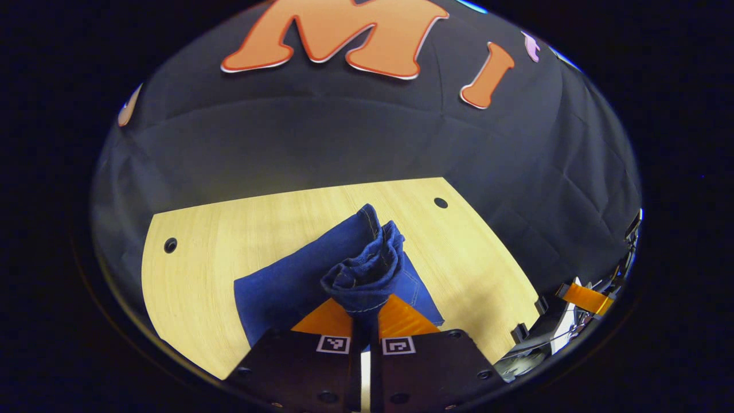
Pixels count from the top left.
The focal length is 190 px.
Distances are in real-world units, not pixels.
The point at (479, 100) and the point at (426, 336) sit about 65.5 centimeters from each other.
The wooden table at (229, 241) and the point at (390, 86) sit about 54.7 centimeters from each other.
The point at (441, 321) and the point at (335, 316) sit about 30.6 centimeters from each other.
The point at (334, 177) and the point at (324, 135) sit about 17.0 centimeters from each other.
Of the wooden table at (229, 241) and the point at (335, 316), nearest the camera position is the point at (335, 316).
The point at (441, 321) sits 27.8 centimeters from the camera.
